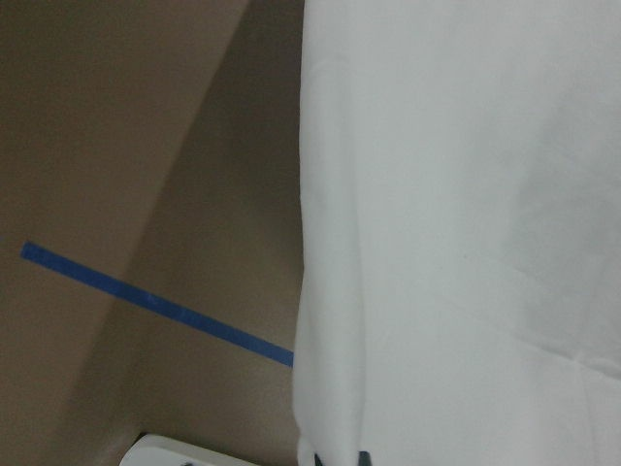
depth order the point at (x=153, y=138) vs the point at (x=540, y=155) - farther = point at (x=540, y=155)
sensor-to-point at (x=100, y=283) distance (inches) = 10.7
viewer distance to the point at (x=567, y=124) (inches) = 11.9
